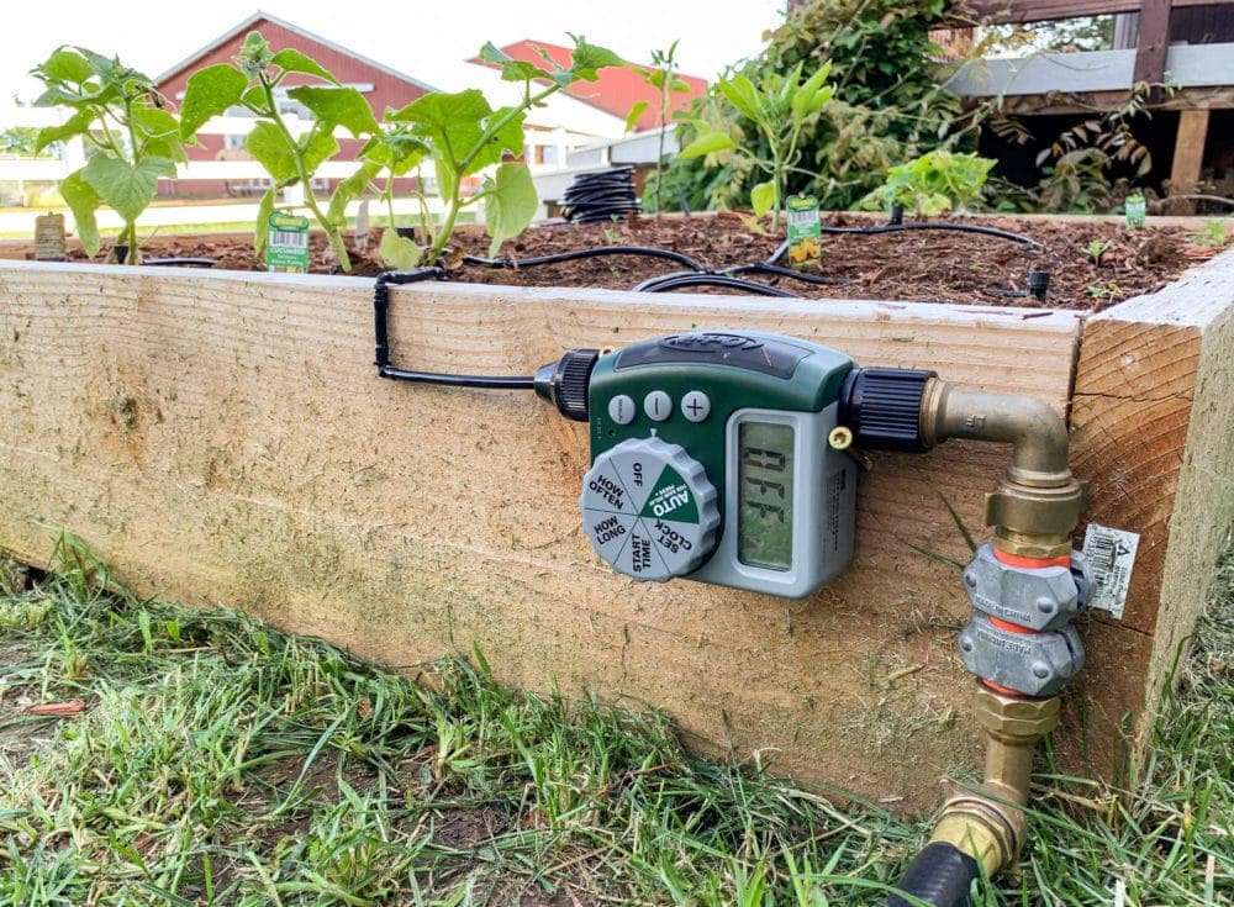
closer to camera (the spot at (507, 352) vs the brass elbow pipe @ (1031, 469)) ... The brass elbow pipe @ (1031, 469).
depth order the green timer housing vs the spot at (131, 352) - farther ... The spot at (131, 352).
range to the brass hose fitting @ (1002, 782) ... 73.0 centimetres.
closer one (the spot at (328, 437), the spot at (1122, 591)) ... The spot at (1122, 591).
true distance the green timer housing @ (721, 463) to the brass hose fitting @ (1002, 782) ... 20.5 centimetres.
